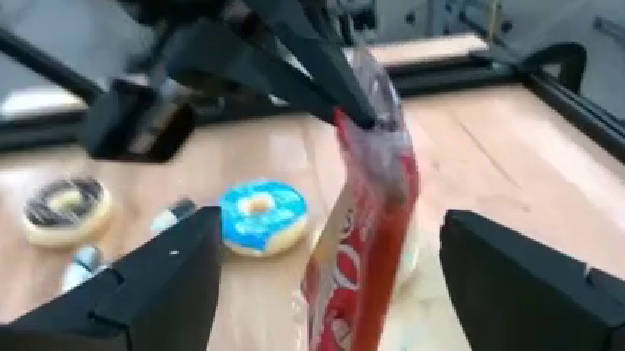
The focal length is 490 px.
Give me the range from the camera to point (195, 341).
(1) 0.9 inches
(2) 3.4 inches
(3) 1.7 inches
2
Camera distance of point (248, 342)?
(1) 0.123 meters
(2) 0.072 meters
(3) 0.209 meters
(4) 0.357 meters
4
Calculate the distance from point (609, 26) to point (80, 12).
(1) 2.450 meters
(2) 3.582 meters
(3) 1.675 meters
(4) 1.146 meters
2
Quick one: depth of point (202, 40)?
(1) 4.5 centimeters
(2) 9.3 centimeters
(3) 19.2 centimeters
3
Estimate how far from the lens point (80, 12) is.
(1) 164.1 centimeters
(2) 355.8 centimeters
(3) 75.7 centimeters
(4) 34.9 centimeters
2
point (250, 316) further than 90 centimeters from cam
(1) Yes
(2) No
2
